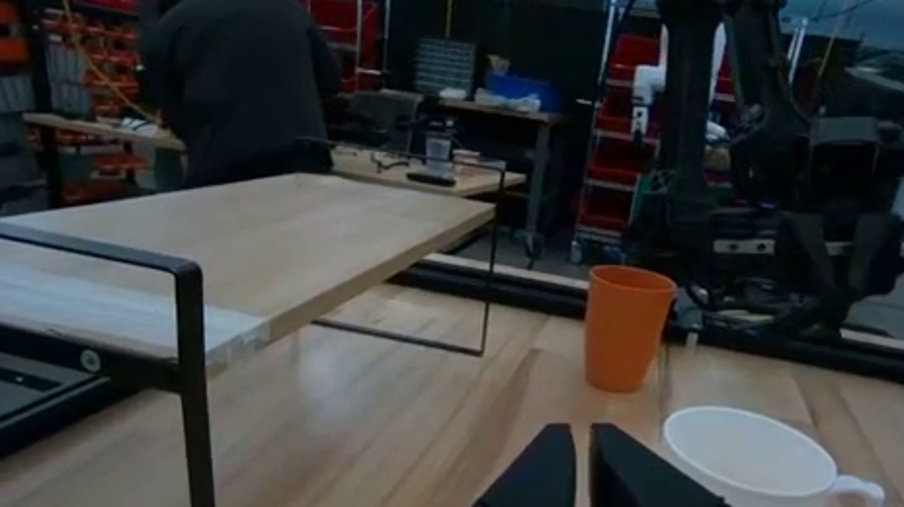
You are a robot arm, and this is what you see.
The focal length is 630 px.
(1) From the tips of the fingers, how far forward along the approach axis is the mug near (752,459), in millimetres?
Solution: In the gripper's forward direction, the gap from the tips to the mug near (752,459) measures 203 mm.
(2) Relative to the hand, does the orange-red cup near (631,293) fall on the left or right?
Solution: In this image, the orange-red cup near (631,293) sits on the gripper's right.
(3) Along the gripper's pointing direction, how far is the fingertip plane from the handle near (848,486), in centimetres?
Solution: For the fingertips to be even with the handle near (848,486), the arm must advance 16.9 cm.
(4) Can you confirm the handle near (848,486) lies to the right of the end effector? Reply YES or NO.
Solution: YES
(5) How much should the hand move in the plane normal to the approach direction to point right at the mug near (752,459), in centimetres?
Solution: The sideways and vertical offset from the gripper's axis to the mug near (752,459) is 10.7 cm right and 11.6 cm down.
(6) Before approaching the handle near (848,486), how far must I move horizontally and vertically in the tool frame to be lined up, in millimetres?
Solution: To line the gripper up with the handle near (848,486) in its own frame, it should move 142 mm right and 112 mm down.
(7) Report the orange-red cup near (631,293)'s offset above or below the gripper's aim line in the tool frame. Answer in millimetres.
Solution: The up/down move of the end effector in its own frame that lines it up with the orange-red cup near (631,293) is 84 mm down.
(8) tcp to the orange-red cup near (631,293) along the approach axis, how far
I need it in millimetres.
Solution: The remaining forward travel before the fingers are even with the orange-red cup near (631,293) is 431 mm.
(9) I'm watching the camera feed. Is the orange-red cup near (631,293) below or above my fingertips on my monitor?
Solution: In the camera image, the orange-red cup near (631,293) is above the fingertips.
